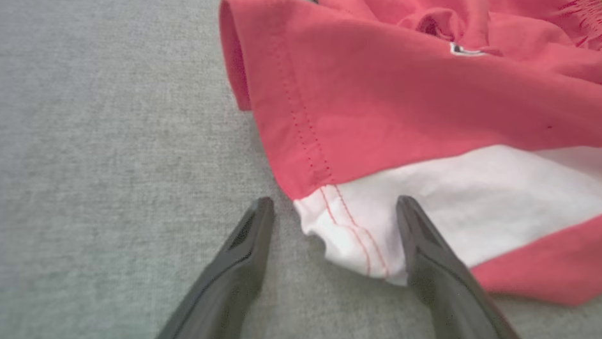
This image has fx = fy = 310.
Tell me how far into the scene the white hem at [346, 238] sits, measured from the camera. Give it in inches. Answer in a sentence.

From the lens, the white hem at [346, 238] is about 4 inches away.

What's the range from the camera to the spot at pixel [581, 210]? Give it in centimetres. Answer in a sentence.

The distance between the lens and the spot at pixel [581, 210] is 10 centimetres.

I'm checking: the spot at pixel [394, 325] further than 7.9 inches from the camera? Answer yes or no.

no

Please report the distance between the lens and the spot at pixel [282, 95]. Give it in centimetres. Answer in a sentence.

In camera coordinates, the spot at pixel [282, 95] has a depth of 11 centimetres.

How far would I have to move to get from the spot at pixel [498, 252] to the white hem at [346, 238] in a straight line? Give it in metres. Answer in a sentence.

Going straight from the spot at pixel [498, 252] to the white hem at [346, 238] covers 0.05 metres.

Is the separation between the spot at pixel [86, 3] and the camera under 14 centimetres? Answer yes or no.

no

